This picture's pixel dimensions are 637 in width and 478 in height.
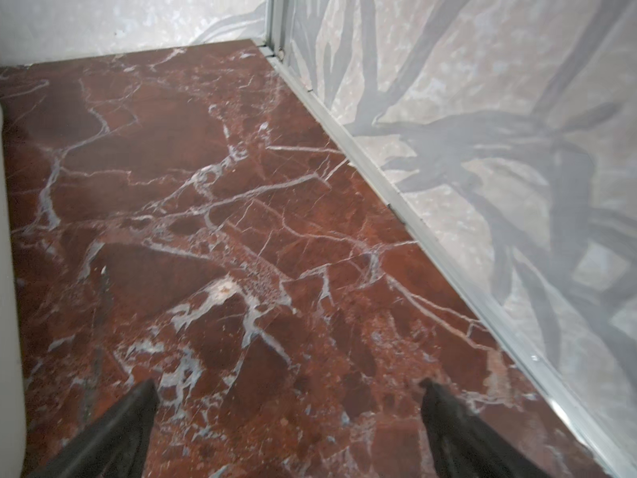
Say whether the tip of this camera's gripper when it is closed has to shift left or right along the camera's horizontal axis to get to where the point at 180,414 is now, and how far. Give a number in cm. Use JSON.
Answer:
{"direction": "left", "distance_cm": 6.9}

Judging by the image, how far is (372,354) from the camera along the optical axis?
0.649 feet

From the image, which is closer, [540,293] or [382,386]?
[382,386]

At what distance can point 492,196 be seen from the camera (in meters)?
0.28

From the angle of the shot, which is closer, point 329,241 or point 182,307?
point 182,307

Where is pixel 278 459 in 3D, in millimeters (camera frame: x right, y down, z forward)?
(-24, 119, 153)

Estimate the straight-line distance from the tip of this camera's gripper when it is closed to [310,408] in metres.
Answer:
0.09

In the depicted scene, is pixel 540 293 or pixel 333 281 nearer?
pixel 333 281

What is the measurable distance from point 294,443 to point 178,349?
90 mm

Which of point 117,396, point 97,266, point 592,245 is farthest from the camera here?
point 592,245

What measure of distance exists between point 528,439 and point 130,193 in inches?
13.35

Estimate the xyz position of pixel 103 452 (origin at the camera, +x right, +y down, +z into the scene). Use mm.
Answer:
(-54, 51, 61)

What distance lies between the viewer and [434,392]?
9.2cm

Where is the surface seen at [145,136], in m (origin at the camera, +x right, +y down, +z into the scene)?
(-0.174, -0.096, 0.252)

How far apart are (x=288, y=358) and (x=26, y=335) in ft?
0.55

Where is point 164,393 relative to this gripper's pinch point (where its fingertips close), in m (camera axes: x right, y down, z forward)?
(-0.080, 0.037, 0.059)

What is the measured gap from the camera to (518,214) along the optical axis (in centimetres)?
26.4

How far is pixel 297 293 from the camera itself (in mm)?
207

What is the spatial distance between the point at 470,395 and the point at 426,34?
29.5 cm

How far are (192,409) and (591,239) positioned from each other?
304 millimetres

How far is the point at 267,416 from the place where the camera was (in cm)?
16.1

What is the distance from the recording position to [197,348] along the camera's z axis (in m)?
0.17

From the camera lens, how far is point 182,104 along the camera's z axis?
28.7cm

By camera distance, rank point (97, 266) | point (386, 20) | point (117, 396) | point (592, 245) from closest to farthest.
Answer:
point (117, 396) → point (97, 266) → point (592, 245) → point (386, 20)

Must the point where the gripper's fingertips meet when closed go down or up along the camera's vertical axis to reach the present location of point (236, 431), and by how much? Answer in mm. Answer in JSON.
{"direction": "down", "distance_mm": 55}

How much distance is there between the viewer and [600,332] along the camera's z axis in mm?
245

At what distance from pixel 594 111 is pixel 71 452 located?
1.028 ft
